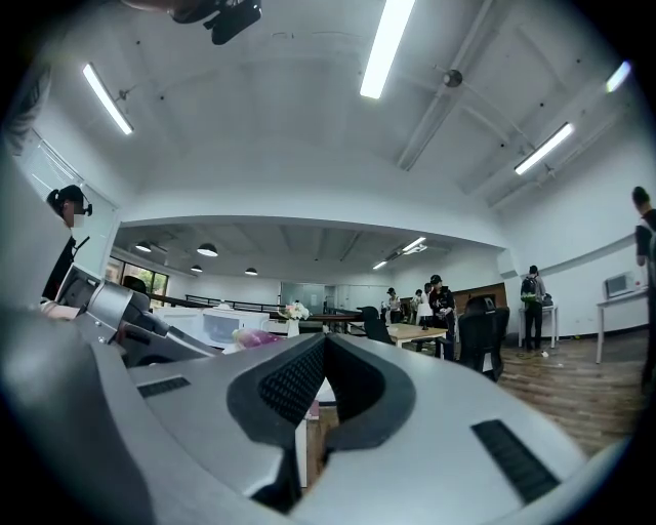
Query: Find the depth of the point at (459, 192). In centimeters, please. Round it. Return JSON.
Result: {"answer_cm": 250}
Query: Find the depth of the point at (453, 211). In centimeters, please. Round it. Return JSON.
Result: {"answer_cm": 238}
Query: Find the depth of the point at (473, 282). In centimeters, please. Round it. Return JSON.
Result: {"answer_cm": 333}
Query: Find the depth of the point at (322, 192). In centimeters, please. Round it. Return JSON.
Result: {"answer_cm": 209}
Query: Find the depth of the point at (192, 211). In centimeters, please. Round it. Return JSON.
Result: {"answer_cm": 178}
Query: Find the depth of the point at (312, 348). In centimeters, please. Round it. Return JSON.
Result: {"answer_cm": 9}
